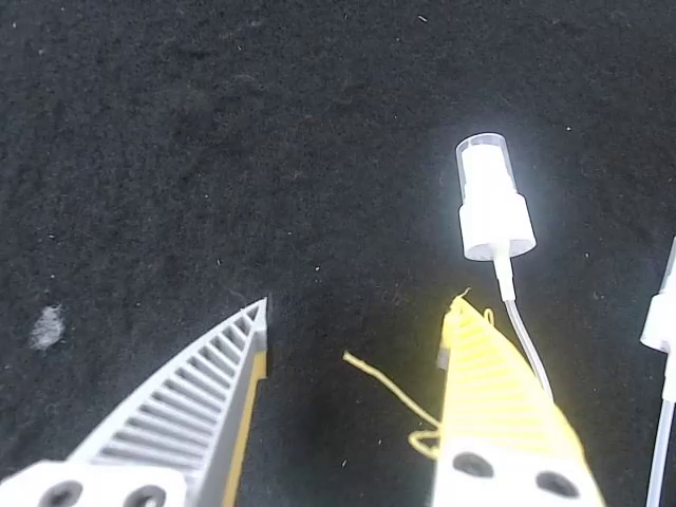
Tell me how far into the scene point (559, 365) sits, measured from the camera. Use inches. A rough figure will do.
6 in.

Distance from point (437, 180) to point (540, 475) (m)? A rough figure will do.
Around 0.12 m, point to point.

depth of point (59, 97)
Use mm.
I'd say 169 mm.

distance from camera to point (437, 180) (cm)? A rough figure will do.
Looks like 18 cm.

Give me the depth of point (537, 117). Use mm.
Roughly 192 mm from the viewpoint.

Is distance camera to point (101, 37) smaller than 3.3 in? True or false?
False.

